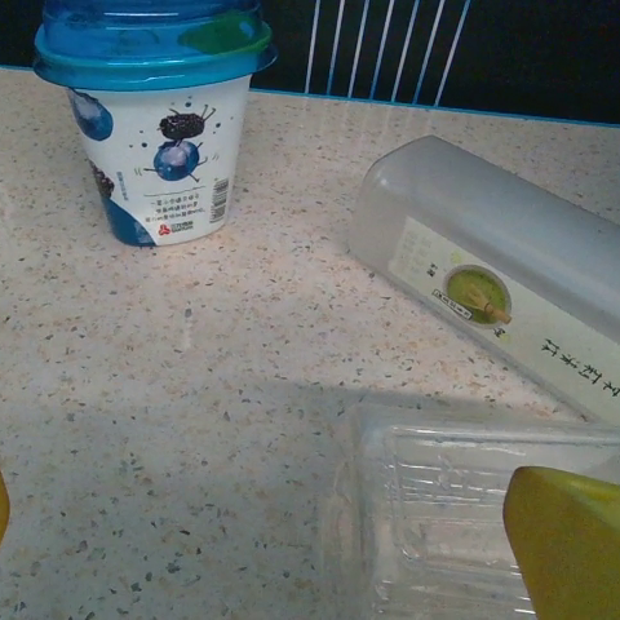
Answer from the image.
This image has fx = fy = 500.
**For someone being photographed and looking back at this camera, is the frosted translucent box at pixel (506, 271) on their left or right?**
left

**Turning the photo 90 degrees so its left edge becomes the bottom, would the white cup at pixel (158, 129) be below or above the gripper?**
below

